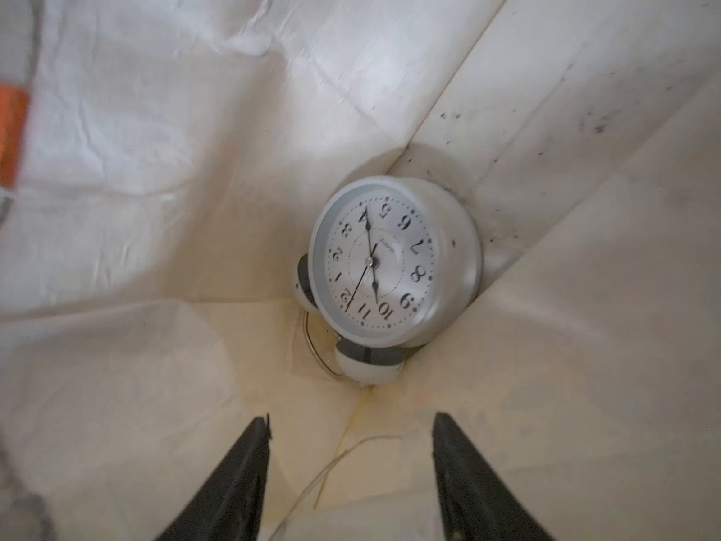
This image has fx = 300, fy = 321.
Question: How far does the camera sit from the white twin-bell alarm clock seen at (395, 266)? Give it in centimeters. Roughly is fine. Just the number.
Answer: 19

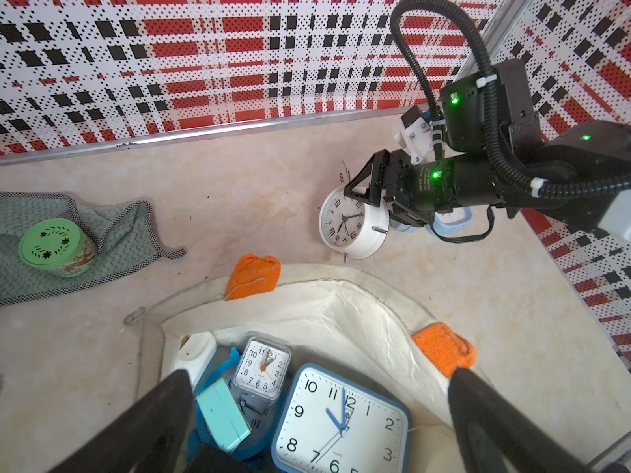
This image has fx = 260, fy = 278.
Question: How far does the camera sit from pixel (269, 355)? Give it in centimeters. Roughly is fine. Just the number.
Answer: 35

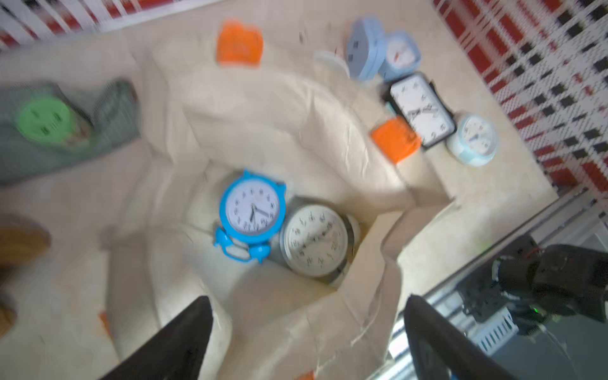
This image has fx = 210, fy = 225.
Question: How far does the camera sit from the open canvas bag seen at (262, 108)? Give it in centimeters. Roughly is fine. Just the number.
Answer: 25

